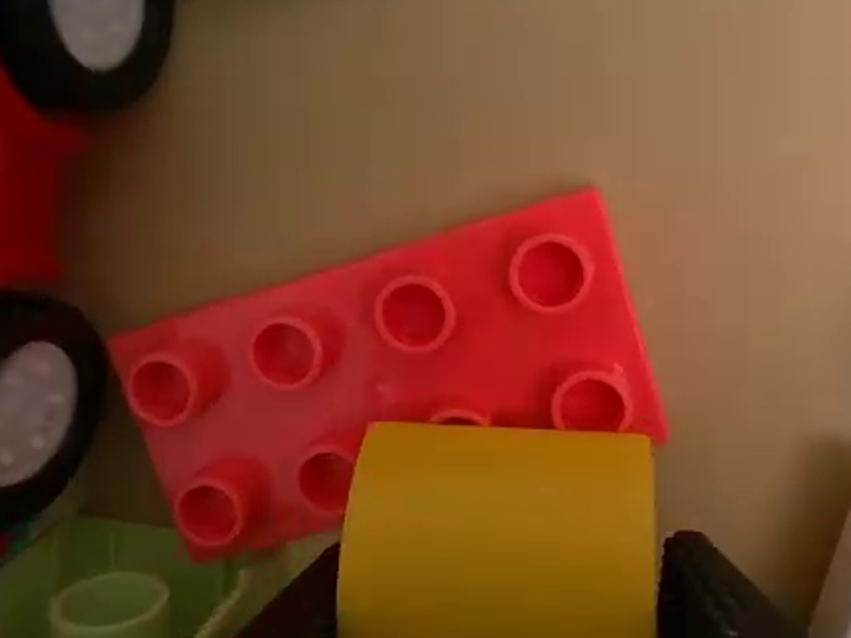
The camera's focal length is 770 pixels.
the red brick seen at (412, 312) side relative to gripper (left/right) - left
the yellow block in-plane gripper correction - 0.1in left and 0.6in up
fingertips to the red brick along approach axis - 0.4in
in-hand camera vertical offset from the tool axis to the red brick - 1.3in up
